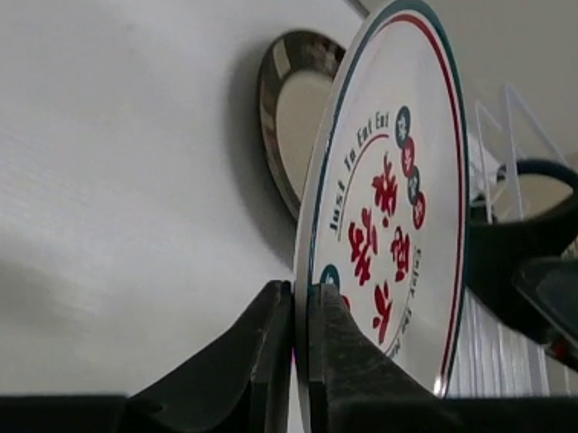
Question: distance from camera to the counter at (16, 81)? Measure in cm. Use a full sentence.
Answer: From the viewpoint of this photo, the counter at (16, 81) is 31.8 cm away.

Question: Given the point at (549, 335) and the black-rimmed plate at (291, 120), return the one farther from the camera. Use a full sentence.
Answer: For the point at (549, 335) versus the black-rimmed plate at (291, 120), the deeper object is the black-rimmed plate at (291, 120).

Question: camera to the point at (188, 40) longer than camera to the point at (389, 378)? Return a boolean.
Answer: True

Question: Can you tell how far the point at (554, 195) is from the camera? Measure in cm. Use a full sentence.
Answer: By my estimate, the point at (554, 195) is 66.1 cm from the camera.

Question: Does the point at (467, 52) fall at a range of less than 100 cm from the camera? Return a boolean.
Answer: True

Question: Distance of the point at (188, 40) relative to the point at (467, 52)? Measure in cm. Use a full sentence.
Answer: Between the point at (467, 52) and the point at (188, 40), the distance is 47.3 cm.

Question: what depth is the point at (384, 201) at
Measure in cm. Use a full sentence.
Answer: From the viewpoint of this photo, the point at (384, 201) is 21.3 cm away.

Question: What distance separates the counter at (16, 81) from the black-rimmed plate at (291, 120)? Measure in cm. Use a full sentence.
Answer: The straight-line distance between the counter at (16, 81) and the black-rimmed plate at (291, 120) is 22.4 cm.

